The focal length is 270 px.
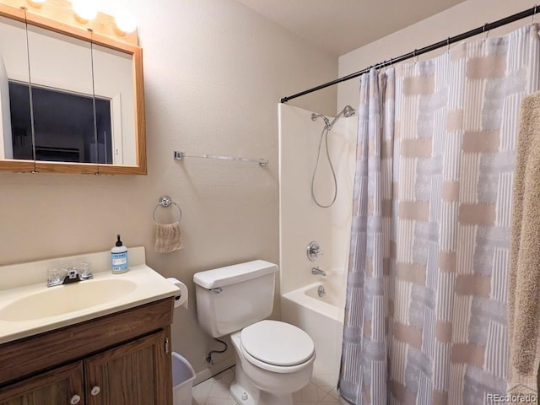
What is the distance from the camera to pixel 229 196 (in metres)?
1.83

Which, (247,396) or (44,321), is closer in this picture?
(44,321)

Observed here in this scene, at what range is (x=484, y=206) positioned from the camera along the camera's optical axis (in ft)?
3.86

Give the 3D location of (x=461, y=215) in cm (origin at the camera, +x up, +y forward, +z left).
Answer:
(-6, 122, -86)

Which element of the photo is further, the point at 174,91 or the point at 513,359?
the point at 174,91

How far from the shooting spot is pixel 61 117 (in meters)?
1.21

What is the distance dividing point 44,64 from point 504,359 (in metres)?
2.33

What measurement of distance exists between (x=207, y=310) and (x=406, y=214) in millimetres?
1230

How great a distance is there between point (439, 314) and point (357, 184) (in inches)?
29.3

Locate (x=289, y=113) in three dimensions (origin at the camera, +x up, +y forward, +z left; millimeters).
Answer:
(699, 2129, -156)

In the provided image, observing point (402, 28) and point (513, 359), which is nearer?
point (513, 359)

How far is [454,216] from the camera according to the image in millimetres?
1210

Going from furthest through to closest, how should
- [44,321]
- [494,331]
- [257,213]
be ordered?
[257,213] > [494,331] > [44,321]

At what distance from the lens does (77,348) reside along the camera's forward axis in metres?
0.91

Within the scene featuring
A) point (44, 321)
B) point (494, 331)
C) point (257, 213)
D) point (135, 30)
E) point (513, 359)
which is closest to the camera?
point (513, 359)

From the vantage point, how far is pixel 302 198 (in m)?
2.27

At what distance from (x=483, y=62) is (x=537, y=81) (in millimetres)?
217

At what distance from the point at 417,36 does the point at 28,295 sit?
9.14ft

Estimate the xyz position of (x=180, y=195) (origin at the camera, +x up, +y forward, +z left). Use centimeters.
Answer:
(4, 162, 53)

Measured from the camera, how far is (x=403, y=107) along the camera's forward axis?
143 cm

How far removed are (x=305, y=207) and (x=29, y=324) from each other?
5.96 feet

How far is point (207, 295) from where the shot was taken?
1568 mm

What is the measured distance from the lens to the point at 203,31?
1.67 metres
